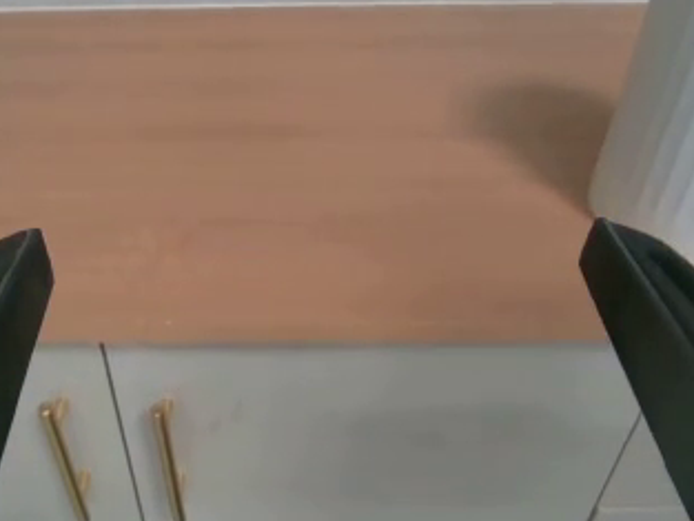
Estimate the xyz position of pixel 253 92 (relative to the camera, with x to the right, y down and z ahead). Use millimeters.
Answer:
(-97, -171, 740)

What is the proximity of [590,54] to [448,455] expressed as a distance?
504 mm

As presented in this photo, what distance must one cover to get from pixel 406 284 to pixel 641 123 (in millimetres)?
192

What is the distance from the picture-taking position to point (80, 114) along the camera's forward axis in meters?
0.682

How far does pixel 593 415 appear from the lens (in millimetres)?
569

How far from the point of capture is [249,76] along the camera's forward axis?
30.33 inches

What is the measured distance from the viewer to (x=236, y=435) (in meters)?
0.550

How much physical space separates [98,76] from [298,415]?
44.3 cm

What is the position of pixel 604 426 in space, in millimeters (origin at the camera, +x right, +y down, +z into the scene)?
(196, 129, 579)

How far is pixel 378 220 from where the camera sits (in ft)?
1.854

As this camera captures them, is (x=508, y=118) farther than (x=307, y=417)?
Yes

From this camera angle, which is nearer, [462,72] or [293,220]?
[293,220]

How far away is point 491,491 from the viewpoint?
24.74 inches

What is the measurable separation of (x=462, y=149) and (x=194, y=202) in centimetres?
24.5

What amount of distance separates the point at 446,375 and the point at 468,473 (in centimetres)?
13.2

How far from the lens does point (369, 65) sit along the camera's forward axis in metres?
0.806

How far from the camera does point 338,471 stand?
592 millimetres

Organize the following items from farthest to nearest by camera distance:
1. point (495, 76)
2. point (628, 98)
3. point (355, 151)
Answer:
point (495, 76) → point (355, 151) → point (628, 98)

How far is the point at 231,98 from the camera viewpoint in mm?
723

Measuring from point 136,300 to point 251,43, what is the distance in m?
0.469

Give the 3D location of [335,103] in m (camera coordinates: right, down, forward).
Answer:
(-0.014, -0.156, 0.729)

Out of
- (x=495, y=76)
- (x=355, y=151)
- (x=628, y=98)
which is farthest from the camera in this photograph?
(x=495, y=76)

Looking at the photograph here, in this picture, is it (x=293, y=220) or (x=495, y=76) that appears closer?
(x=293, y=220)
